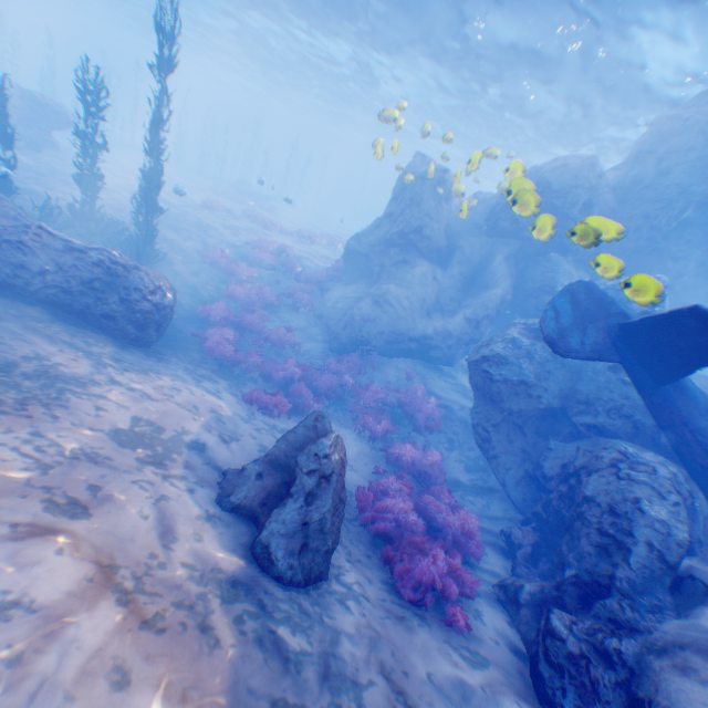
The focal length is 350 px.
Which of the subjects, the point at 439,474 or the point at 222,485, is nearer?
the point at 222,485

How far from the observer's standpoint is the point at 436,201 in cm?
1480

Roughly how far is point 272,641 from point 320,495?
1.98 m

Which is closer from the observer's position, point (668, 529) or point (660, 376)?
point (668, 529)

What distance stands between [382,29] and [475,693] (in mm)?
27352

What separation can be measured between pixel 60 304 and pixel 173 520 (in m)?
6.96

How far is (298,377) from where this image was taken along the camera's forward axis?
12.7 metres

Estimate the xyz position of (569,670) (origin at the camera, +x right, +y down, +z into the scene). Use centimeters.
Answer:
(276, 406, 454)

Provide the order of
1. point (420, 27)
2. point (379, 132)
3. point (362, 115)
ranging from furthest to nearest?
point (379, 132), point (362, 115), point (420, 27)

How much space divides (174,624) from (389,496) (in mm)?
5258

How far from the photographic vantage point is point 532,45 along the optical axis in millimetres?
16125

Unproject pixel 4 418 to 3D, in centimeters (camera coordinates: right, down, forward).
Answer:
(-456, 84, 462)

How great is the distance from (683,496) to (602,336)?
3.41 m

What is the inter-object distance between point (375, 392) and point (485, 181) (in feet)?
179

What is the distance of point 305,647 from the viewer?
3.74 metres

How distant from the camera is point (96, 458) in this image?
4820mm

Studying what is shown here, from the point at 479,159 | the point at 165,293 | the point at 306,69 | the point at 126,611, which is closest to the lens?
the point at 126,611

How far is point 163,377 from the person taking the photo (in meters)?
8.25

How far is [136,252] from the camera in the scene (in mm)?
12703

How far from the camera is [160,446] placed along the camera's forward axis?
19.5 ft

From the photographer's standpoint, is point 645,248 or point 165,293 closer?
point 165,293

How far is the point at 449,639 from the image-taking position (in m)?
5.07

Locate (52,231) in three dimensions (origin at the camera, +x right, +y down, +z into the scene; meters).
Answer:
(-7.50, -3.04, 8.80)
